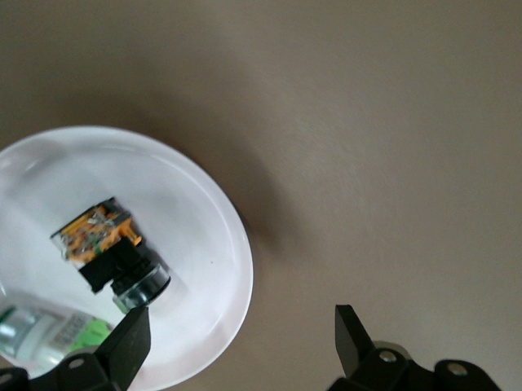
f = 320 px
distance gripper fingertips→the white plate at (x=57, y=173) (metres)?

0.144 m.

